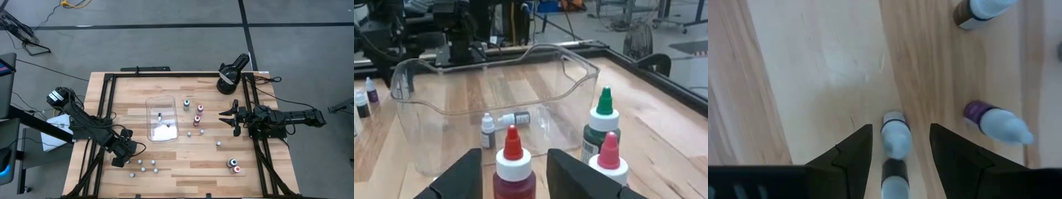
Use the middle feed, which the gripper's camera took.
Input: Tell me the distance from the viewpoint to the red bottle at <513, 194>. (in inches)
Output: 8.8
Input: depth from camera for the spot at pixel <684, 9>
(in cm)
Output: 326.3
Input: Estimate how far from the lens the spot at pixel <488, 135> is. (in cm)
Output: 33.6
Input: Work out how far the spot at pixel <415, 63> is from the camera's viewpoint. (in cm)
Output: 39.8
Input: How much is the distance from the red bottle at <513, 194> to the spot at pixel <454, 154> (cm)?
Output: 13.6
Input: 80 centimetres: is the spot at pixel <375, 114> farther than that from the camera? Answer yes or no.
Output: No.
